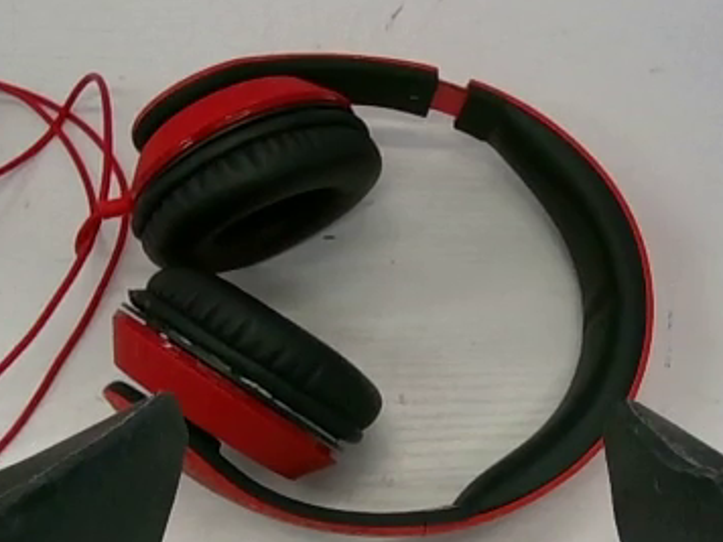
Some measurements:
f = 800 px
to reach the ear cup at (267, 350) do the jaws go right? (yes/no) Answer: no
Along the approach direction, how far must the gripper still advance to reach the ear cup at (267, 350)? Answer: 6.2 cm
